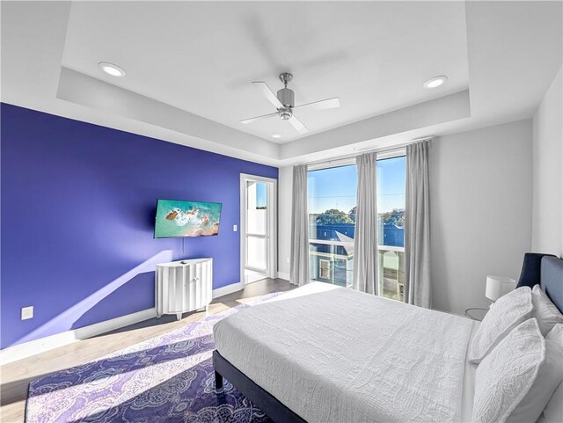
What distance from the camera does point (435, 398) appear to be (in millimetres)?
1140

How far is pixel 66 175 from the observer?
8.93 ft

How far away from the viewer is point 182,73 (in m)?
2.39

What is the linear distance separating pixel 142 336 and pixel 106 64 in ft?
9.67

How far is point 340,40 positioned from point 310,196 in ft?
10.6

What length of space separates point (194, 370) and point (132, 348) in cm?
87

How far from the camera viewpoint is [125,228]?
318 centimetres

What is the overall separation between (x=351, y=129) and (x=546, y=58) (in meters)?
2.18

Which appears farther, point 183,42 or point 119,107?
point 119,107

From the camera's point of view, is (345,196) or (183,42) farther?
(345,196)

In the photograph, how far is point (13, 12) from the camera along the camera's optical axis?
1354 mm

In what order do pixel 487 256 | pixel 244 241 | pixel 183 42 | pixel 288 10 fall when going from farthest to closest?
pixel 244 241
pixel 487 256
pixel 183 42
pixel 288 10

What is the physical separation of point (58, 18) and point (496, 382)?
9.54ft

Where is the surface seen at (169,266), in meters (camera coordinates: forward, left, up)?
(3.35, 1.58, -0.77)

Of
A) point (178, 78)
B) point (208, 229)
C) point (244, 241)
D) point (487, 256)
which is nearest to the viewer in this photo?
point (178, 78)

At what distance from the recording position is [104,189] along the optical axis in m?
2.99

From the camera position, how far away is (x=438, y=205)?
3359 millimetres

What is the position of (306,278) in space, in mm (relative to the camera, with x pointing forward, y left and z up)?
(4883, -514, -1370)

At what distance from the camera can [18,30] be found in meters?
1.47

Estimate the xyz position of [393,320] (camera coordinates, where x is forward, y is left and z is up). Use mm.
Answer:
(2000, -942, -916)

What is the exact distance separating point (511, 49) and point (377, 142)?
6.49 feet

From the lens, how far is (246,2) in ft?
5.20

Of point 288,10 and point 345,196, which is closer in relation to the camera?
point 288,10
